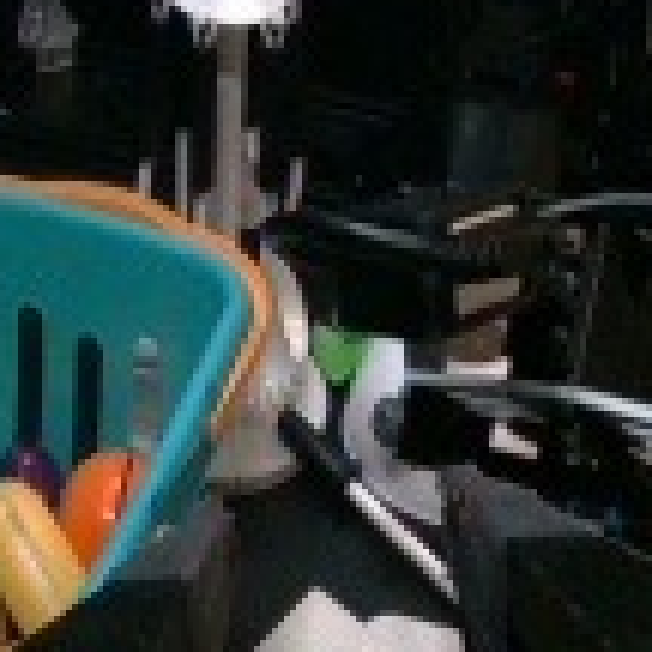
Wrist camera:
- viewer distance to the point at x=15, y=413: 18.3in
- the point at x=147, y=383 → the point at x=15, y=413 length: 3.0in
- the point at x=147, y=383 z distance from camera: 17.3in
- distance camera to the point at x=81, y=280: 17.7in
- the point at x=9, y=238 distance from viewpoint: 17.7in
- range the point at x=81, y=280 to the point at x=9, y=238: 1.5in
